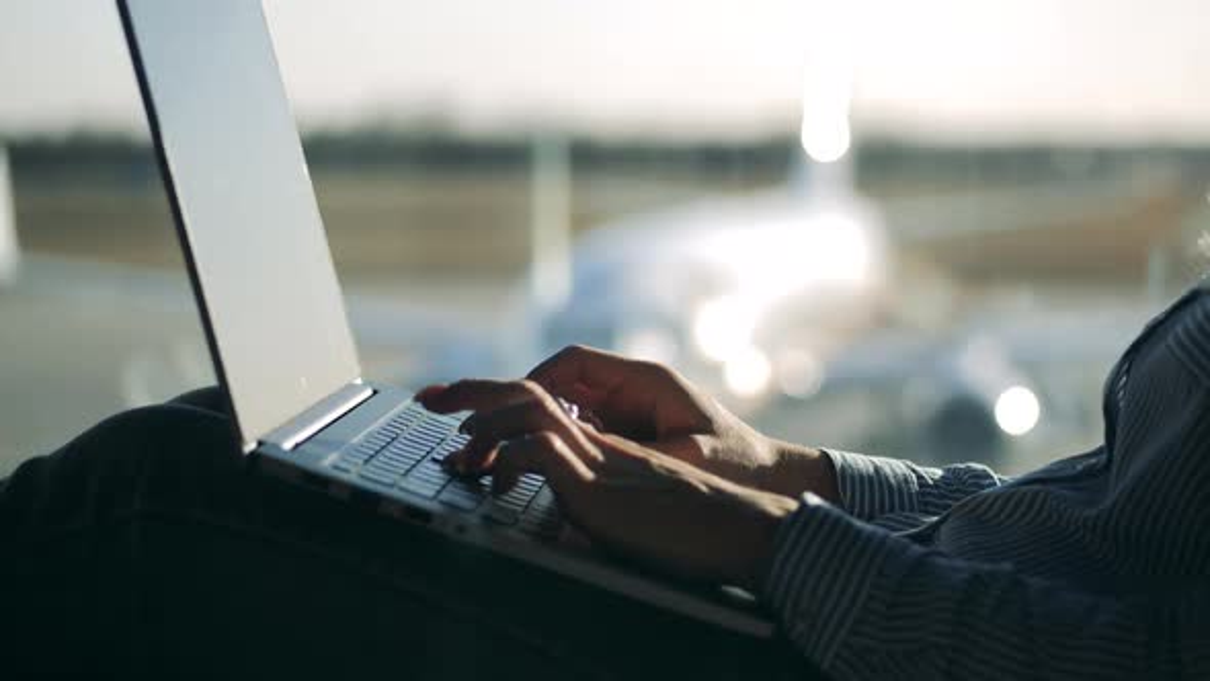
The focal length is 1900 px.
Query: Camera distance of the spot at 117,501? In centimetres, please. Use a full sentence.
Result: Along the camera's viewing axis, the spot at 117,501 is 94.4cm out.
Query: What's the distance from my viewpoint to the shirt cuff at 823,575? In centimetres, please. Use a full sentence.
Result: From the lens, the shirt cuff at 823,575 is about 94.3cm away.
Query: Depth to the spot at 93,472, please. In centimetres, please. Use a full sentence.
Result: Measured from the camera, the spot at 93,472 is 96.4cm away.
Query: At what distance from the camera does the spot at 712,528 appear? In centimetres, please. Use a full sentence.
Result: The spot at 712,528 appears at a camera distance of 95.1cm.
